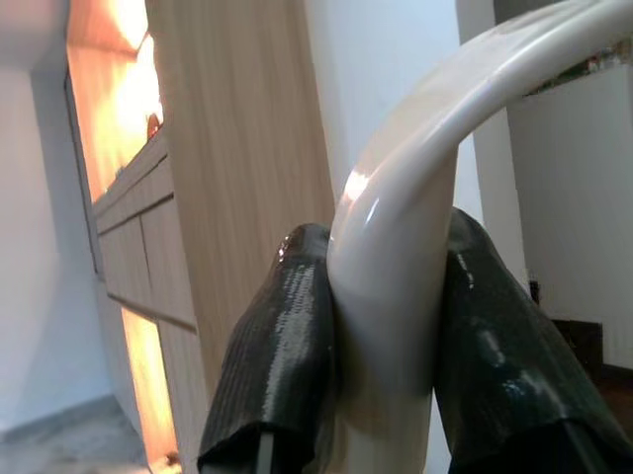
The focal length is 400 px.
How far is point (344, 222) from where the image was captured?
6.5 cm

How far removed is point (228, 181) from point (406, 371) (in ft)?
2.961

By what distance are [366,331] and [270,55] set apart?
105.1 cm

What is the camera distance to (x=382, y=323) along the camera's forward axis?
2.61 inches

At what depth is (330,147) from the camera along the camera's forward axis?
107.8 centimetres

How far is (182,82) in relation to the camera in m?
0.893

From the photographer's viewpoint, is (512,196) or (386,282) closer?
(386,282)

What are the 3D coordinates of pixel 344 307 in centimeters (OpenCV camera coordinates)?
(0.5, 1.3, 6.7)

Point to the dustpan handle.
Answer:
[415,189]

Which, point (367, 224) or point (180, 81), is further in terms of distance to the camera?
point (180, 81)

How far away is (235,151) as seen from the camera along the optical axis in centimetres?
94.6

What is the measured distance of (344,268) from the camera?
0.215 feet

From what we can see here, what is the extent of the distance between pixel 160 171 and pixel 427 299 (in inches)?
38.16

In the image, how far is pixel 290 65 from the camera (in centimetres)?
103.4

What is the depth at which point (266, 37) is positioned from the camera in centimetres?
100.3

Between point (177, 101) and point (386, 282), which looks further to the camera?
point (177, 101)

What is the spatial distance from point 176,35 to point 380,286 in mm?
989

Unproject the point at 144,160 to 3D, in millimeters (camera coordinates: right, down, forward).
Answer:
(-457, -185, 1058)
